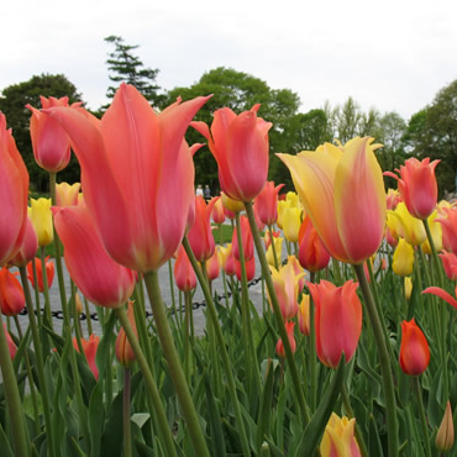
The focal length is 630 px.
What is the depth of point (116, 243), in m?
0.291
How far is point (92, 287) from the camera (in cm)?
36.0
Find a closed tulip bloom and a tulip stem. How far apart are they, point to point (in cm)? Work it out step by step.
Closed tulip bloom: at (135, 176), depth ≈ 28.9 cm
Tulip stem: at (277, 315), depth ≈ 44.7 cm
Gap in the image plane ≈ 10.2 cm
Depth gap = 44.7 - 28.9 = 15.8 cm
Straight-line distance = sqrt(gap in the image plane^2 + depth gap^2) = sqrt(10.2^2 + 15.8^2) = 18.8 cm
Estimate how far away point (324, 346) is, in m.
0.442
